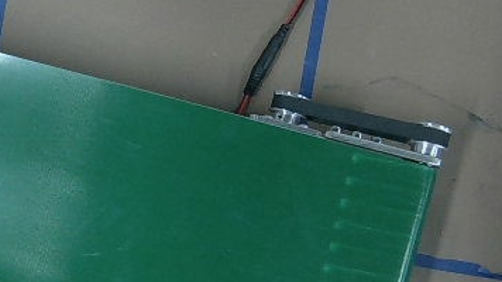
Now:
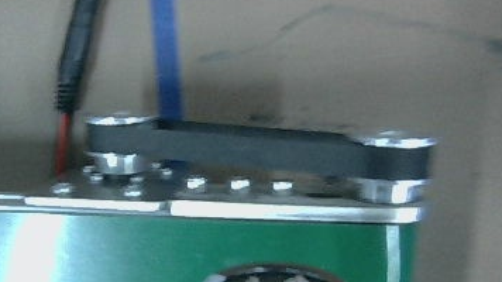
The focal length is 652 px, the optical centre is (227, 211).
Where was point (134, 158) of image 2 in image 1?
[296, 115]
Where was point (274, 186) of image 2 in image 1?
[371, 140]
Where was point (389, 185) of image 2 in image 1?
[430, 145]
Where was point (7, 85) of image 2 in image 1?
[215, 75]
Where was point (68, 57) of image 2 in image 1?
[259, 65]
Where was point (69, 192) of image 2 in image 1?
[271, 119]
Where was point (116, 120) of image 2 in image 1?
[294, 95]
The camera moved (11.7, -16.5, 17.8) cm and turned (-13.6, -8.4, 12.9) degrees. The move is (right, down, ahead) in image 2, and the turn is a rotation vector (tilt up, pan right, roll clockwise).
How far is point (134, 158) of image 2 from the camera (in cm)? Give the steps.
Match in image 1: (296, 115)
Lens distortion: small
Corrected for the turn = (296, 115) rotated by (13.6, 8.4, -12.9) degrees = (359, -82)
Disparity in y = -82 − 158 = -240 px
Pixels from centre = -82 − 211 = -293 px
Depth = (focal length × move down − pixels from centre × move ahead) / disparity = (652 × (-16.5) − (-293) × 17.8) / (-240) = (-10758 − (-5215.4)) / (-240) = -5542.6 / (-240) = 23.1 cm
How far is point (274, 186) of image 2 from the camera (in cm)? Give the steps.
Match in image 1: (371, 140)
Lens distortion: small
Corrected for the turn = (371, 140) rotated by (13.6, 8.4, -12.9) degrees = (447, -76)
Disparity in y = -76 − 186 = -262 px
Pixels from centre = -76 − 211 = -287 px
Depth = (focal length × move down − pixels from centre × move ahead) / disparity = (652 × (-16.5) − (-287) × 17.8) / (-262) = (-10758 − (-5108.6)) / (-262) = -5649.4 / (-262) = 21.6 cm
